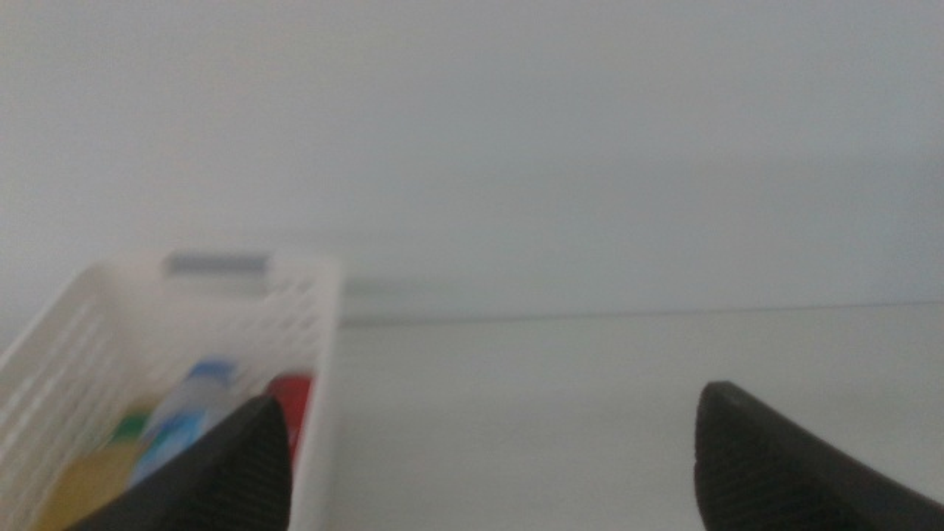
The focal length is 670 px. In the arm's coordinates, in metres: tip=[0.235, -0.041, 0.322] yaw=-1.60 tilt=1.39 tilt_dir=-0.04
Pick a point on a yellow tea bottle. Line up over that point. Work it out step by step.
Yellow tea bottle: pixel (87, 478)
Spot straight below the gripper: below the picture
Offset right in the picture ≈ -0.244 m
Offset up in the picture ≈ 0.223 m
Picture right, in the arm's axes = (cos(yaw), sin(yaw)) = (cos(-1.60), sin(-1.60)) = (-0.029, -1.000)
Picture up, in the arm's axes = (-sin(yaw), cos(yaw)) = (1.000, -0.029)
Move = offset right * picture right + offset up * picture up = -0.244 * (-0.029, -1.000) + 0.223 * (1.000, -0.029) = (0.230, 0.238) m
New position = tip + move = (0.235, -0.041) + (0.230, 0.238) = (0.465, 0.197) m
Length of the move = sqrt(0.230^2 + 0.238^2) = 0.331 m
Lined up before the move (within 0.02 m)? 0.331 >= 0.02, so no
